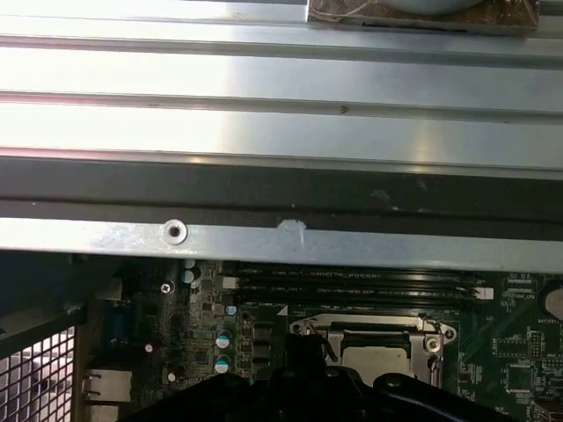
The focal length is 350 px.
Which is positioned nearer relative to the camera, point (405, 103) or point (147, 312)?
point (147, 312)

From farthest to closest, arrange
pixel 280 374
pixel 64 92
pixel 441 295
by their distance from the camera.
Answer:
pixel 64 92
pixel 441 295
pixel 280 374

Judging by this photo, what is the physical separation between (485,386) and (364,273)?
0.103 meters

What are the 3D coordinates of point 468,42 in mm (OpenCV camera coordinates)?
(135, -123, 247)

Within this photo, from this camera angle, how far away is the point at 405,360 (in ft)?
0.677

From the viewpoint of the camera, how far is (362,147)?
24.3 centimetres

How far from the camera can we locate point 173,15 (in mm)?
247

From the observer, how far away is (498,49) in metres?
0.247

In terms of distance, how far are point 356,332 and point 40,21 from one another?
0.302 m

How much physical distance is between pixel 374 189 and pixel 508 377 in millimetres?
218

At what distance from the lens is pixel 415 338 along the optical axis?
0.208 meters

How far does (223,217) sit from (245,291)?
152 mm

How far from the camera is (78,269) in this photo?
137 mm

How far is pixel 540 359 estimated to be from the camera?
0.214m

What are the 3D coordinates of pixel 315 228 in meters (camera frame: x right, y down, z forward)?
(0.007, 0.003, 0.069)

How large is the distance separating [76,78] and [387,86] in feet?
0.718

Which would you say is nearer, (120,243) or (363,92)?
(120,243)

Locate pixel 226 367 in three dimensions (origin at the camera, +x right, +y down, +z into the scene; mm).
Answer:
(-31, 91, 207)

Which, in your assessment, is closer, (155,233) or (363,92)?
(155,233)

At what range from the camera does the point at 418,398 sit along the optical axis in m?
0.099

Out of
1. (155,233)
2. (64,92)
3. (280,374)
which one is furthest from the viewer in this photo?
(64,92)

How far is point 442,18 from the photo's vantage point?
0.238 metres

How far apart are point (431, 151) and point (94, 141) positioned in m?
0.233
